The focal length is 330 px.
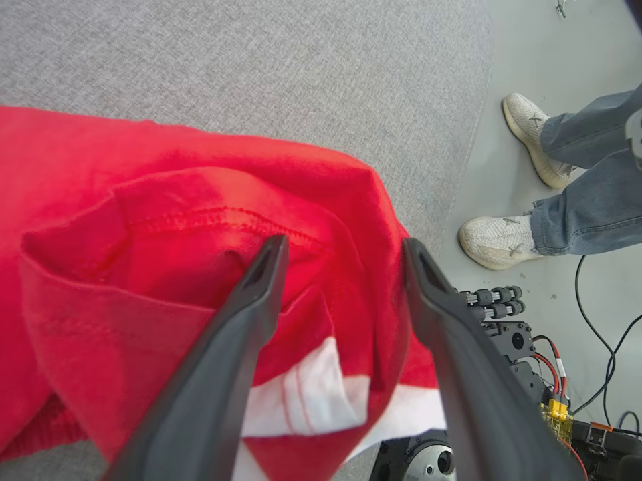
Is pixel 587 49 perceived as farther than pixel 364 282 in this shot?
Yes

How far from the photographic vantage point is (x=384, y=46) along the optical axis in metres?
0.226

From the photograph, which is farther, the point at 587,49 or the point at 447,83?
the point at 587,49

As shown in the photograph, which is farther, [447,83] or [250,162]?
[447,83]

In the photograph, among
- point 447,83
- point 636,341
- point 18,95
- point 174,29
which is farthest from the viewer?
point 636,341

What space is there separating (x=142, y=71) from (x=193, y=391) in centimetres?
14.7

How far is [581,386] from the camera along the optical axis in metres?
0.787

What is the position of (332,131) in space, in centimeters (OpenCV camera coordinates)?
(0.7, -6.4, 18.9)

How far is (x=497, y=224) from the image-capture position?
0.643 metres

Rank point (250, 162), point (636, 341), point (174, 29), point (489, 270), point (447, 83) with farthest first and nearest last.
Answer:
point (636, 341) > point (489, 270) > point (447, 83) > point (174, 29) > point (250, 162)

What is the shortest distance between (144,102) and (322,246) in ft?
0.351

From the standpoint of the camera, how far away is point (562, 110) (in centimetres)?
89.2

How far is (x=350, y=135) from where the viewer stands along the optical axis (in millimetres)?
195

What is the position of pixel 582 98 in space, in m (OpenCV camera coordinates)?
(0.831, -0.451, 0.956)

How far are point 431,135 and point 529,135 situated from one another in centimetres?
70.8

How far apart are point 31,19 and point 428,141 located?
0.723 ft

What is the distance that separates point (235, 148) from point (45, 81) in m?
0.095

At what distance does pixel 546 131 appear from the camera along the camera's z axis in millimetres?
717

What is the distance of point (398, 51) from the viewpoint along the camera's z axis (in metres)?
0.232

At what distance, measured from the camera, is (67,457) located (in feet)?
0.361

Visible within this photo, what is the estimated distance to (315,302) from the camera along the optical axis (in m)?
0.111

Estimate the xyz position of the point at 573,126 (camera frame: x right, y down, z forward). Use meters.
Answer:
(0.542, -0.245, 0.654)

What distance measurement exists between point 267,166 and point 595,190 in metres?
0.675
